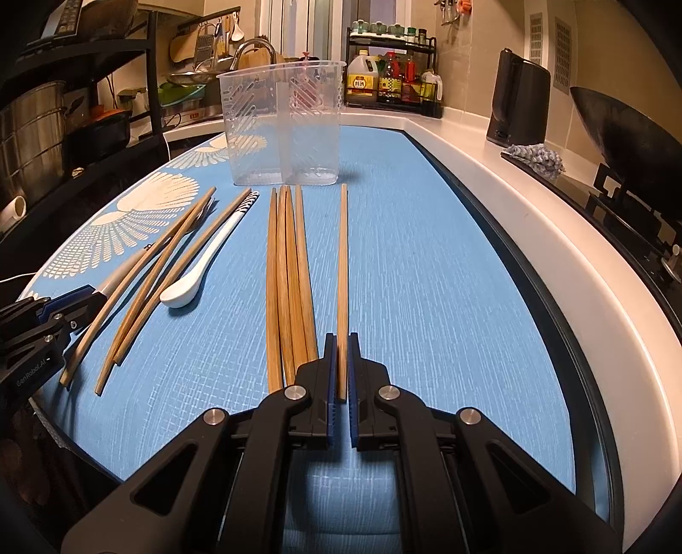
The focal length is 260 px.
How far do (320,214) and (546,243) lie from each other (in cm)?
19.5

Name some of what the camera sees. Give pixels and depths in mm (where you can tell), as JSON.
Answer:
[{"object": "single wooden chopstick", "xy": [342, 264], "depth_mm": 181}, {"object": "black kettle", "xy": [517, 99], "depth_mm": 369}, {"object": "wok", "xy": [630, 137]}, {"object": "bottle rack", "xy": [390, 85], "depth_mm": 871}]

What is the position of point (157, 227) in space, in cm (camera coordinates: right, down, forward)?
(-20.0, -5.6, 23.0)

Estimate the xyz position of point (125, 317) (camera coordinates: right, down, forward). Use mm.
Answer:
(-141, 25, 127)

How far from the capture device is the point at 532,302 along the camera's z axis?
15.1cm

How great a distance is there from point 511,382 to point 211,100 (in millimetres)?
1535

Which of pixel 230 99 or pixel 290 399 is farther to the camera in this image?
pixel 230 99

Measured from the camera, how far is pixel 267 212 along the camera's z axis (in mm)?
240

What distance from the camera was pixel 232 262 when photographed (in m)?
0.180

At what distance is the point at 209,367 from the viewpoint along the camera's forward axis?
0.115m

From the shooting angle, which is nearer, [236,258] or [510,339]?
[510,339]

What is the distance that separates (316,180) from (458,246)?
18.6cm

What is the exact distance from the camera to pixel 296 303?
14.7 centimetres

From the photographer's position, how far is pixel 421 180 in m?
0.337

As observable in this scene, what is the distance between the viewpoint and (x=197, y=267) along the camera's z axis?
163 millimetres

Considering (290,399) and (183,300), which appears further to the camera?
(183,300)

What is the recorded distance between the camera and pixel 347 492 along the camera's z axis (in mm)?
77

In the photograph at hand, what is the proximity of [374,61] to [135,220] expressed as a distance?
1.115m
